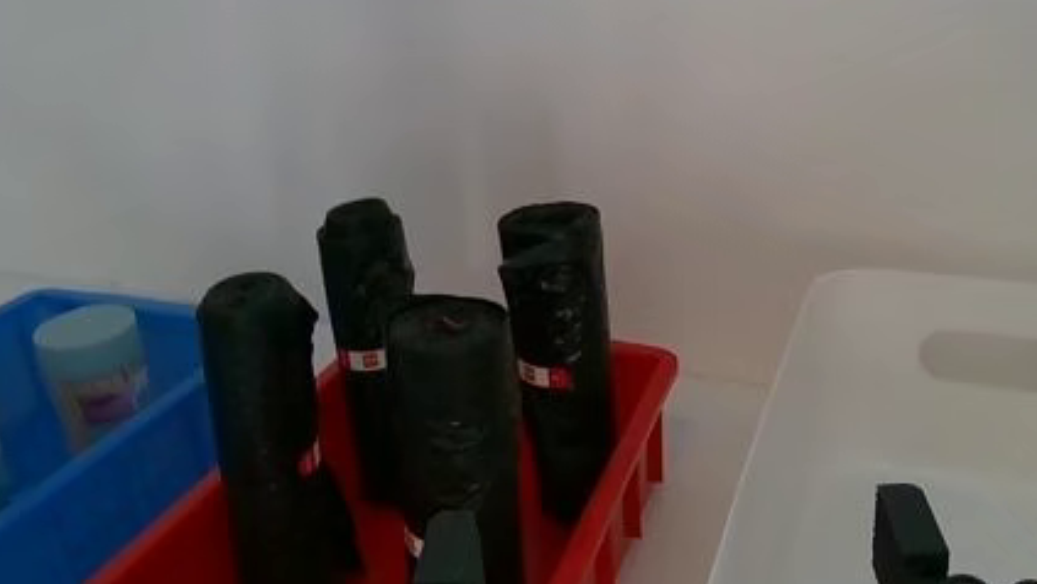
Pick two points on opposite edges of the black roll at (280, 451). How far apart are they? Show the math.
Physical size ≈ 3.6 cm
Opposite edges: (220, 463), (316, 445)
Apparent size = √((316 − 220)² + (463 − 445)²) = 98 px
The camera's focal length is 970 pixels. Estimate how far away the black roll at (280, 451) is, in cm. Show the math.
Depth = focal length × physical size / apparent size = 970 × 3.6 / 98 = 35.6 cm
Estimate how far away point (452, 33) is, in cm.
58.3
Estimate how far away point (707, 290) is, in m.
0.602
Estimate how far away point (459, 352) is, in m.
0.335
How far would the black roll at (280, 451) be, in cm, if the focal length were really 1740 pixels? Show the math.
Depth = focal length × physical size / apparent size = 1740 × 3.6 / 98 = 63.9 cm
